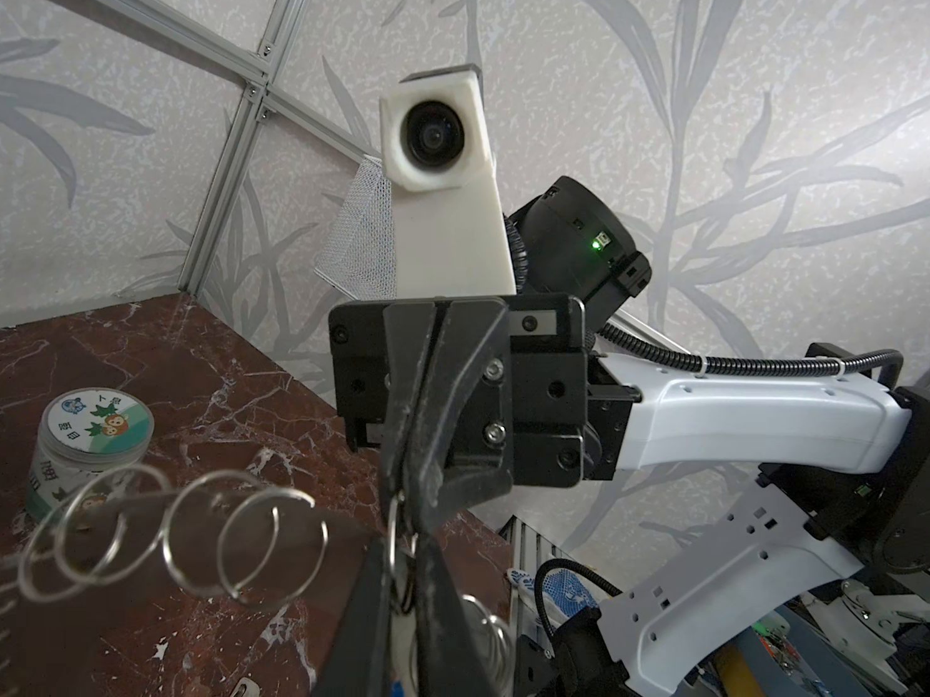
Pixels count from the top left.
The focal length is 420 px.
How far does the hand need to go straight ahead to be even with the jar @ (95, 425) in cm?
23.5 cm

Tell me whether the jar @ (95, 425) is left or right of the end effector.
left

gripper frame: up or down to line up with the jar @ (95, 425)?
down

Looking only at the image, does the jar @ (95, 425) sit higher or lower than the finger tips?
higher

